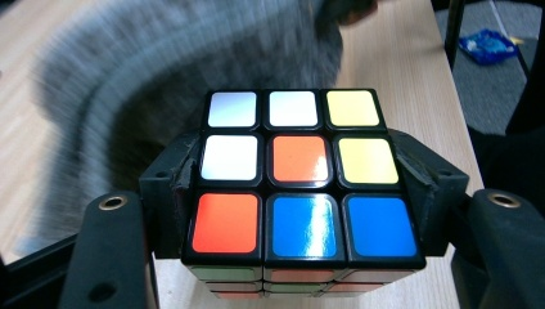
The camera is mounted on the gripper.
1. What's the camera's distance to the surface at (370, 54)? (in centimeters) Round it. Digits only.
28
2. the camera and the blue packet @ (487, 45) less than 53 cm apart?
No.
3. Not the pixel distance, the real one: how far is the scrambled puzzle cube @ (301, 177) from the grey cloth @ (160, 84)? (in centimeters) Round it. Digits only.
6
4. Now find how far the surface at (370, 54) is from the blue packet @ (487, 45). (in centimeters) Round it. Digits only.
127
